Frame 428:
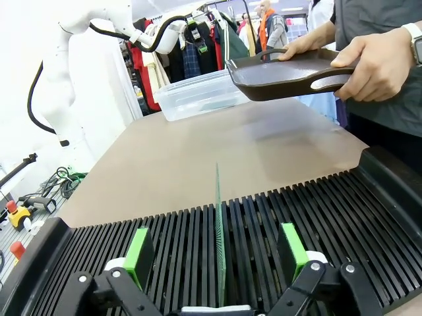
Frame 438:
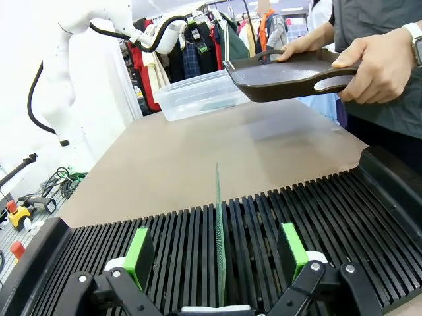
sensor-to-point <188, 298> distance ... 0.2m
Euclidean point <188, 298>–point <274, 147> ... 0.3m
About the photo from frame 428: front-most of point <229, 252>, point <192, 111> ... point <229, 252>
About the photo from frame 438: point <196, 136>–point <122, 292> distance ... 0.5m
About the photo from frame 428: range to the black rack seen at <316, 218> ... 0.2m
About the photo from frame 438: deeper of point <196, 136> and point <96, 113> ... point <96, 113>
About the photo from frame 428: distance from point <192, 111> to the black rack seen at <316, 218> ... 0.6m
